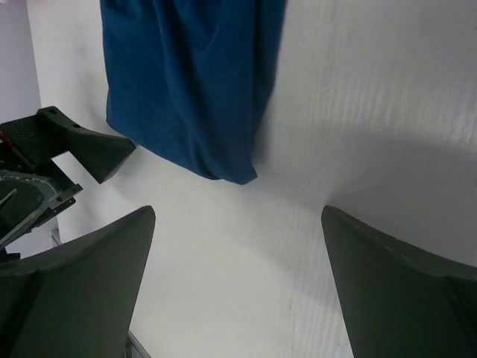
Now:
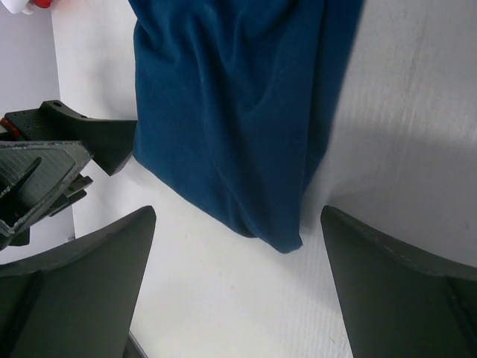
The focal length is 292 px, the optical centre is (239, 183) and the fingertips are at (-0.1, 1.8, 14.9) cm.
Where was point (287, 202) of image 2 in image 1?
[239, 134]
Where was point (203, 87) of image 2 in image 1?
[162, 37]
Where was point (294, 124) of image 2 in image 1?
[240, 58]
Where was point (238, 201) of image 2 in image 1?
[199, 141]
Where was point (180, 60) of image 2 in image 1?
[141, 13]
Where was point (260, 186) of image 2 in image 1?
[216, 123]
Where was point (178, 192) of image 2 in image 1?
[146, 146]
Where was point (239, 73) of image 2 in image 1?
[192, 17]
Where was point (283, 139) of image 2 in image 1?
[232, 74]
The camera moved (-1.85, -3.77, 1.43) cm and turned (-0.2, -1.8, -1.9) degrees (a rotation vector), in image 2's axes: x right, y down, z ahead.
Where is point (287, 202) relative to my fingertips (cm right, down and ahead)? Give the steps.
In image 1: (239, 134)
Lens distortion: small
Without the rotation = (239, 134) rotated by (0.2, 1.8, 1.9) degrees = (250, 133)
Disparity in y = 133 - 202 = -69 px
Pixels from centre = 133 - 183 = -50 px
Depth = (focal length * move down - pixels from centre * move ahead) / disparity = (292 * (-3.77) - (-50) * 1.43) / (-69) = (-1100.84 - (-71.5)) / (-69) = -1029.34 / (-69) = 14.9 cm
Right of the camera = (x - centre x) * depth / focal length = (287 - 239) * 14.9 / 292 = 2.4 cm
Down from the camera = (y - centre y) * depth / focal length = (202 - 183) * 14.9 / 292 = 1.0 cm
Offset = (right, down, depth) - fingertips = (2.4, 1.0, 14.9) - (-0.1, 1.8, 14.9) = (2.5, -0.8, 0.0) cm
Between the fingers? maybe
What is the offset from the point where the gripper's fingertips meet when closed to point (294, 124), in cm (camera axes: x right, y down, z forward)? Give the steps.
In image 1: (240, 58)
Lens distortion: small
Without the rotation = (240, 58) rotated by (0.2, 1.8, 1.9) degrees = (253, 57)
Disparity in y = 57 - 124 = -67 px
Pixels from centre = 57 - 183 = -126 px
Depth = (focal length * move down - pixels from centre * move ahead) / disparity = (292 * (-3.77) - (-126) * 1.43) / (-67) = (-1100.84 - (-180.18)) / (-67) = -920.66 / (-67) = 13.7 cm
Right of the camera = (x - centre x) * depth / focal length = (294 - 239) * 13.7 / 292 = 2.6 cm
Down from the camera = (y - centre y) * depth / focal length = (124 - 183) * 13.7 / 292 = -2.8 cm
Offset = (right, down, depth) - fingertips = (2.6, -2.8, 13.7) - (-0.1, 1.8, 14.9) = (2.7, -4.6, -1.2) cm
Between the fingers? no
